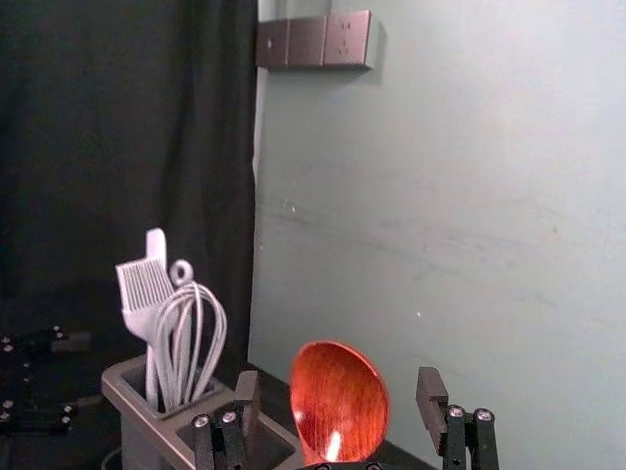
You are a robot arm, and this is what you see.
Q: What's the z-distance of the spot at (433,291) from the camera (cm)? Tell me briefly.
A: The depth of the spot at (433,291) is 72.3 cm.
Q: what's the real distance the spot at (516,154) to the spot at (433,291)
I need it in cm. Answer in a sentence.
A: From the spot at (516,154) to the spot at (433,291) it is 27.2 cm.
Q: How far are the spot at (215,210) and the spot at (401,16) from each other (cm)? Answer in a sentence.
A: The vector from the spot at (215,210) to the spot at (401,16) has a length of 54.0 cm.
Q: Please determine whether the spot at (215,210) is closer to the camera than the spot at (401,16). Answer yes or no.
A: No.
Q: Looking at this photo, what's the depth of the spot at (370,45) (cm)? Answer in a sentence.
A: By my estimate, the spot at (370,45) is 68.7 cm from the camera.
